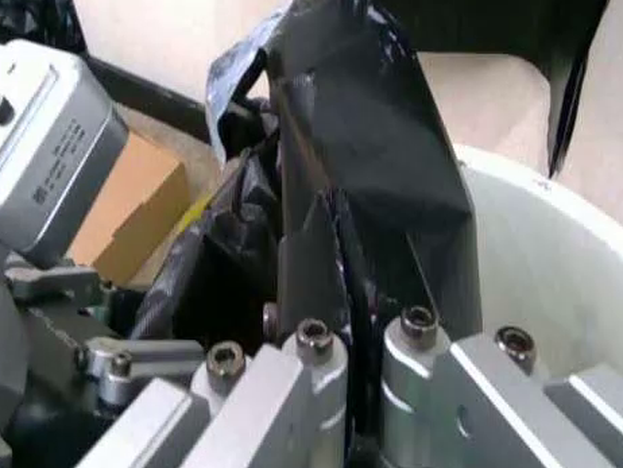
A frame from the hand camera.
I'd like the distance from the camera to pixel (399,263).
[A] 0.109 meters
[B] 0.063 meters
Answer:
A
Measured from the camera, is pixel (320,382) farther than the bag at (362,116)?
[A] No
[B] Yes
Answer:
A
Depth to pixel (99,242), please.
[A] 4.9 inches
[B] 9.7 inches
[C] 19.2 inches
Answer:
C
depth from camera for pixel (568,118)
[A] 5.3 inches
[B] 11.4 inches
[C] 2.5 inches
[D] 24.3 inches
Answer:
B
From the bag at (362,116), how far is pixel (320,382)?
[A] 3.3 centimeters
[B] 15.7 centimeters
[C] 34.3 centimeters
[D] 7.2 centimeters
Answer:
D
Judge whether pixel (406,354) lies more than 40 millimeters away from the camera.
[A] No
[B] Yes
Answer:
B
